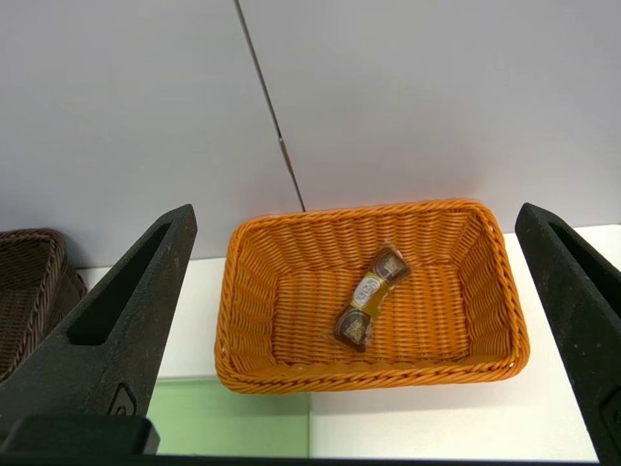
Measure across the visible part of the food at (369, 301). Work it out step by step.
Physical span ≈ 12.0 cm
Endpoints: (345, 344), (398, 251)
Span in pixels = √((398 − 345)² + (344 − 251)²) = 107 px
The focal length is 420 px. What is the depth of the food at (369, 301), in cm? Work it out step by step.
Distance from the camera = focal length × physical span ÷ span in pixels = 420 × 12.0 ÷ 107 = 47.1 cm
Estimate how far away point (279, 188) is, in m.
0.46
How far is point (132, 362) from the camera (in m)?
0.08
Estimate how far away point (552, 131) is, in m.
0.40
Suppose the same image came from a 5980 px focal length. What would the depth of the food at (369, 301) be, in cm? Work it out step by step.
Distance from the camera = focal length × physical span ÷ span in pixels = 5980 × 12.0 ÷ 107 = 670.7 cm
